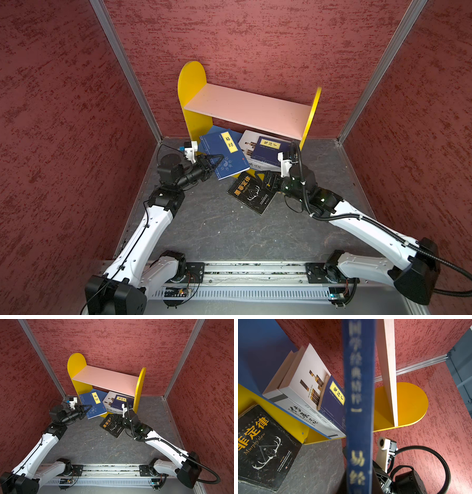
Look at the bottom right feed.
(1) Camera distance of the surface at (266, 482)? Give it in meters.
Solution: Depth: 0.292 m.
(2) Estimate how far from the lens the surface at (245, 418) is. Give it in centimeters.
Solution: Maybe 26.2 cm.
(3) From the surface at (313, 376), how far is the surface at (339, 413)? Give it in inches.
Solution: 5.6 in or so.
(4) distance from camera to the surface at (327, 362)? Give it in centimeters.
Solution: Around 62.3 cm.
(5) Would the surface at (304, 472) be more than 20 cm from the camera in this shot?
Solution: yes
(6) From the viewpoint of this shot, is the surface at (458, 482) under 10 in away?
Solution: no
